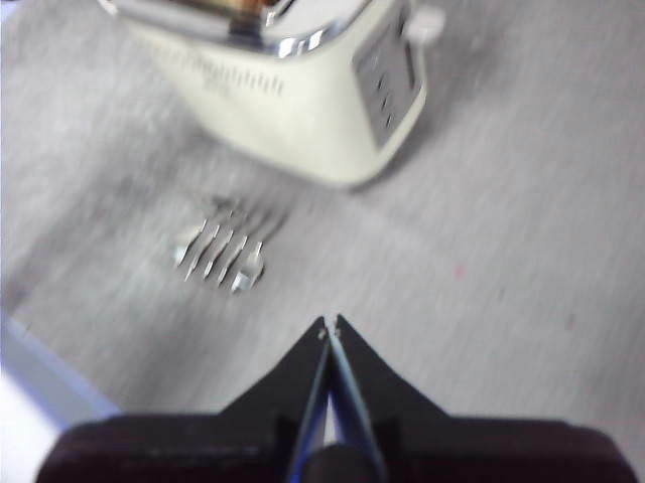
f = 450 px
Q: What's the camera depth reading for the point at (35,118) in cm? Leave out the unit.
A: 66.0
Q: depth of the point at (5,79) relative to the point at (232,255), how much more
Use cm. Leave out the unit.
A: 27.5
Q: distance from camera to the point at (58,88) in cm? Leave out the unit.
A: 67.9
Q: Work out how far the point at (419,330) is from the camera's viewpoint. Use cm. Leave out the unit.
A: 37.5
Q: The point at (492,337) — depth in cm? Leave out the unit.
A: 35.7
